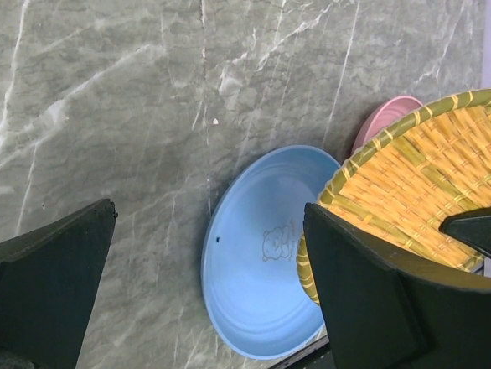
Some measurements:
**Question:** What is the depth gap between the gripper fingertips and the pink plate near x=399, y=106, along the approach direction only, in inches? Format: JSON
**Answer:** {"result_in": 9.4}

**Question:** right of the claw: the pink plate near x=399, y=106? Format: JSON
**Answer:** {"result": true}

